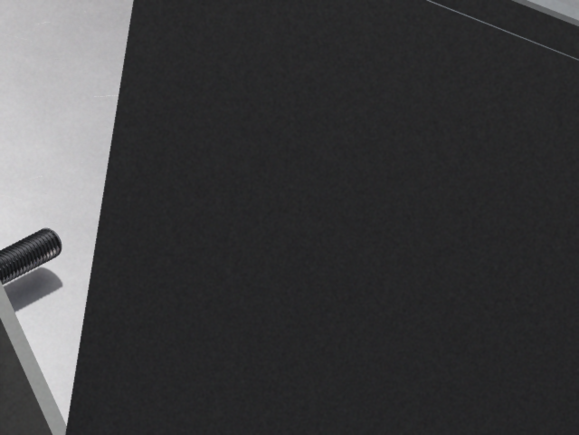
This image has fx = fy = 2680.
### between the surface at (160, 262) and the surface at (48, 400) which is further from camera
The surface at (48, 400).

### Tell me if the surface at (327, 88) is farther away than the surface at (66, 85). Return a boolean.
False

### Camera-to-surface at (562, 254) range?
658 mm.

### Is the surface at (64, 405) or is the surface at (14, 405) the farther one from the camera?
The surface at (64, 405).

